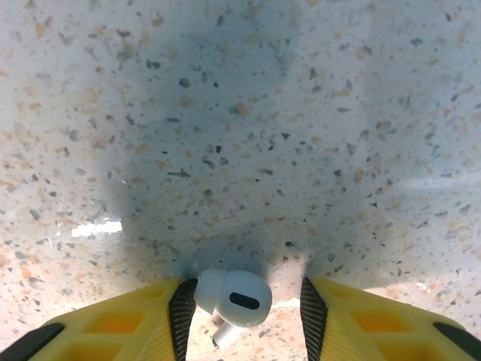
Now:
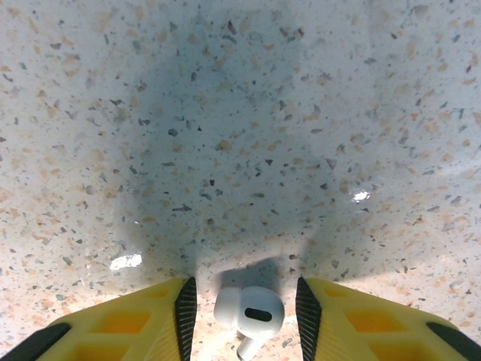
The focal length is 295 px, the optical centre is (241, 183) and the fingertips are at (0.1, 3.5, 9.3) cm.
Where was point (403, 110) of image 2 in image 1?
[437, 104]
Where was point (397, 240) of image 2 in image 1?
[399, 241]
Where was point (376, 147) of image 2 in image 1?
[401, 139]
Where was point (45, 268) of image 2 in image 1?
[6, 220]
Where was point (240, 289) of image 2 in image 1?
[226, 272]
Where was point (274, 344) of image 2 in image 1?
[251, 333]
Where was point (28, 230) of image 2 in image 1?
out of view
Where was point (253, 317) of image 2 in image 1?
[239, 303]
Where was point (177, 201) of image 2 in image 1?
[175, 165]
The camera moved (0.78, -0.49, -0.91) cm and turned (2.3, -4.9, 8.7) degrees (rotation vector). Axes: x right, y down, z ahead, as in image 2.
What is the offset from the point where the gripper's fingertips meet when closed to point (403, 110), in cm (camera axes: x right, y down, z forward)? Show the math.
Same point in image 1: (437, 104)
Lens distortion: small
With the camera's turn undone = (437, 104) rotated by (-2.3, 4.9, -8.7) degrees = (458, 80)
Disparity in x = 458 - 403 = 55 px
Pixels from centre = 458 - 241 = 217 px
Depth = (focal length × move right - pixels from centre × move ahead) / disparity = (295 × 0.78 - 217 × (-0.91)) / 55 = (230.1 - (-197.47)) / 55 = 427.57 / 55 = 7.8 cm
Right of the camera = (x - centre x) × depth / focal length = (403 - 241) × 7.8 / 295 = 4.3 cm
Down from the camera = (y - centre y) × depth / focal length = (110 - 183) × 7.8 / 295 = -1.9 cm
Offset = (right, down, depth) - fingertips = (4.3, -1.9, 7.8) - (0.1, 3.5, 9.3) = (4.2, -5.4, -1.5) cm
Would closing now pinch that exact spot? no
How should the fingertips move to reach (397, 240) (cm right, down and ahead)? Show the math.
Same point in image 1: (399, 241)
Lens distortion: small
With the camera's turn undone = (399, 241) rotated by (-2.3, 4.9, -8.7) degrees = (443, 229)
Disparity in x = 443 - 397 = 46 px
Pixels from centre = 443 - 241 = 202 px
Depth = (focal length × move right - pixels from centre × move ahead) / disparity = (295 × 0.78 - 202 × (-0.91)) / 46 = (230.1 - (-183.82)) / 46 = 413.92 / 46 = 9.0 cm
Right of the camera = (x - centre x) × depth / focal length = (397 - 241) × 9.0 / 295 = 4.8 cm
Down from the camera = (y - centre y) × depth / focal length = (240 - 183) × 9.0 / 295 = 1.7 cm
Offset = (right, down, depth) - fingertips = (4.8, 1.7, 9.0) - (0.1, 3.5, 9.3) = (4.7, -1.8, -0.3) cm
Would closing now pinch that exact spot? maybe
